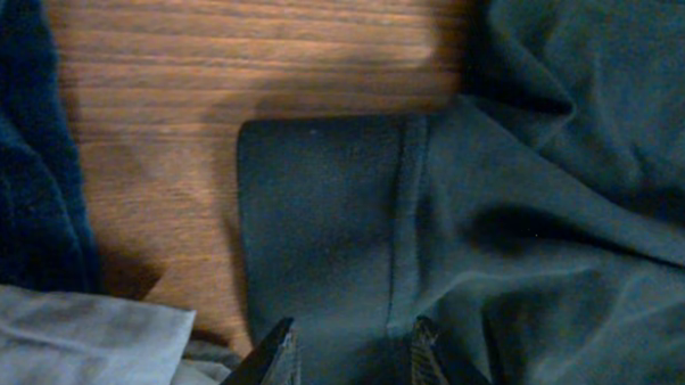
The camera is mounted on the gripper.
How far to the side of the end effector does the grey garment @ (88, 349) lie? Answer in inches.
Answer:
3.1 in to the left
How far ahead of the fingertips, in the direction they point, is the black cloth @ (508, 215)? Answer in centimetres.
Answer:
Approximately 8.1 cm
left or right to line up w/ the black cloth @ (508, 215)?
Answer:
Right
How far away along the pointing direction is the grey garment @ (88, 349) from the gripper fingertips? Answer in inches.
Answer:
Approximately 0.3 in
